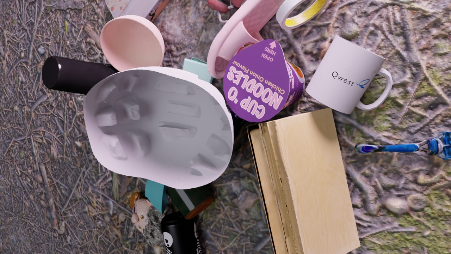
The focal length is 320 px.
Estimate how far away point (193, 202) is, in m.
0.71
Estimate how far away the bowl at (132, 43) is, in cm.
76.4
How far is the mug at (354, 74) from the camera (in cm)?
51.9
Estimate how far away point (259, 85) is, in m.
0.51
